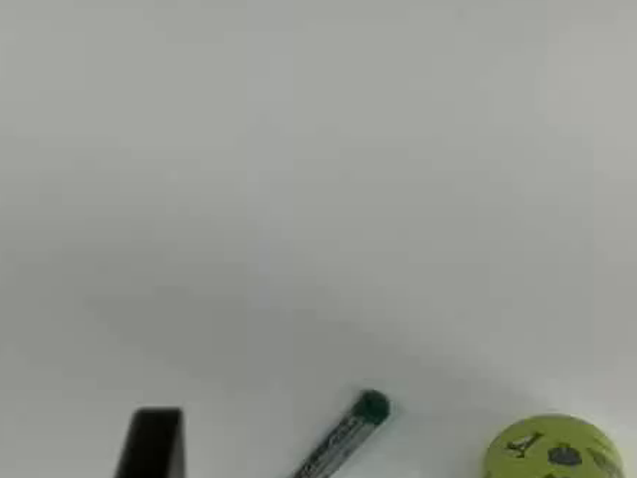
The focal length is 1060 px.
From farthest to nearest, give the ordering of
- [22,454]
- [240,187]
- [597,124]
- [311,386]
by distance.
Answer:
[22,454] → [311,386] → [240,187] → [597,124]

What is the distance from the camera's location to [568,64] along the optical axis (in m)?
0.548

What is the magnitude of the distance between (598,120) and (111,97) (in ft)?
0.851

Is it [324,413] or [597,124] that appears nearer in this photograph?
[597,124]

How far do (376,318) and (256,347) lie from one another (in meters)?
0.076

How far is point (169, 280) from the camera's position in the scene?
626 millimetres

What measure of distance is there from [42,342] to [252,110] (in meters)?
0.207

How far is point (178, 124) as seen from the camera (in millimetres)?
588

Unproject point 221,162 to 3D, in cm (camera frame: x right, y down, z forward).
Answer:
(-5.4, -4.2, 59.3)

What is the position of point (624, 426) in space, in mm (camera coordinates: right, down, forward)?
(180, 111, 624)

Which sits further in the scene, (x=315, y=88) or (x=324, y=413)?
(x=324, y=413)

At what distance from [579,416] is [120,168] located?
0.998 feet

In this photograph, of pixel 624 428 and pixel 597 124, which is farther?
pixel 624 428

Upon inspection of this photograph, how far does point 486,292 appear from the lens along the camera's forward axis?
1.974 feet

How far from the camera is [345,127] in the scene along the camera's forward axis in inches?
22.68

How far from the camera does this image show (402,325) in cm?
61.7

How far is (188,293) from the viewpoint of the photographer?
0.628 m

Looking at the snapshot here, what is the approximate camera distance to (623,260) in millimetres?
584

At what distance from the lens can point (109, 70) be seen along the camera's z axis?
22.86 inches

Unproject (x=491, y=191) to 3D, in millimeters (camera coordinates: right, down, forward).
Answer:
(93, -25, 579)

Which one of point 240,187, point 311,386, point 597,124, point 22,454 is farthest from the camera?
point 22,454

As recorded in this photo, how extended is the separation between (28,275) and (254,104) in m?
0.180

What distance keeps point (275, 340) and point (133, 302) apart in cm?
8.8
